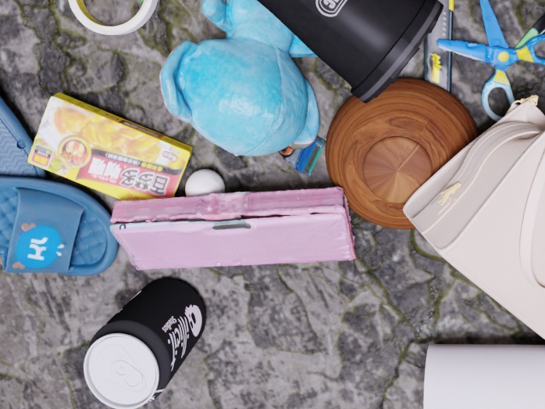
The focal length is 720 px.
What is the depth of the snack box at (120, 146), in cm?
73.2
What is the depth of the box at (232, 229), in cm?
70.4
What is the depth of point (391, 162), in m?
0.625
